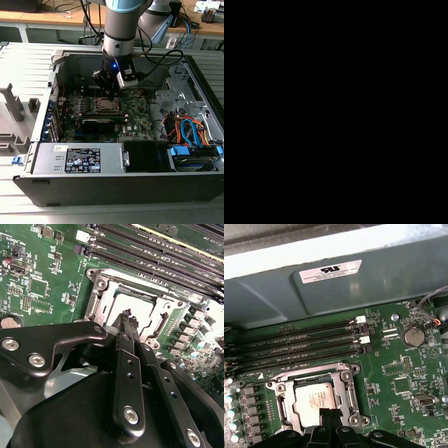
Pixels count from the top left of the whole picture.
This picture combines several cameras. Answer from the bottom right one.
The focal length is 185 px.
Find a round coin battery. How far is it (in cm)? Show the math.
Pixel: (413, 336)
Endpoints: (412, 326), (414, 347)
Size in pixels = sqrt((414 - 412)^2 + (347 - 326)^2) = 21 px
Physical size: about 2.1 cm
Distance from the camera = focal length * physical size / size in pixels = 185 * 2.1 / 21 = 18.5 cm
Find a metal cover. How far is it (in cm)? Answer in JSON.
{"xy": [351, 397], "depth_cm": 19.0}
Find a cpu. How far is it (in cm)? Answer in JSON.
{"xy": [315, 399], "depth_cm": 19.0}
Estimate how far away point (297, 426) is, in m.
0.19
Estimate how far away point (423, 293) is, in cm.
18.1
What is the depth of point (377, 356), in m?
0.20
